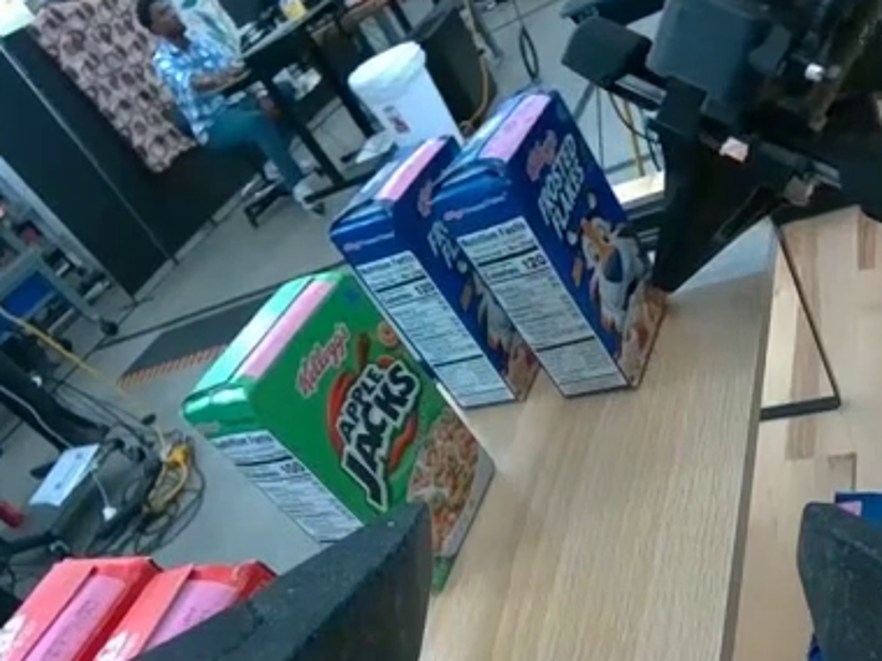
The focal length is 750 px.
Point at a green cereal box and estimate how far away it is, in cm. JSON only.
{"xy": [314, 404], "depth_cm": 27.5}
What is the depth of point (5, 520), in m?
2.937
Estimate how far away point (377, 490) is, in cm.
29.5
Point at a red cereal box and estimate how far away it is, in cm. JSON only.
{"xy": [189, 592], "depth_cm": 18.6}
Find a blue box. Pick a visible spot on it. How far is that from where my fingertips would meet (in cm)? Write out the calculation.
Where the fingertips would meet: pixel (619, 534), depth ≈ 11.0 cm
Blue box: pixel (391, 237), depth ≈ 33.4 cm
Forward = object depth − fingertip depth = 33.4 − 11.0 = 22.4 cm
Right of the fingertips ≈ -8.1 cm
Down from the fingertips ≈ -9.3 cm
Distance = √(forward² + right² + down²) = √(22.4² + (-8.1)² + (-9.3)²) = 25.6 cm
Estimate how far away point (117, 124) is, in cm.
479.1
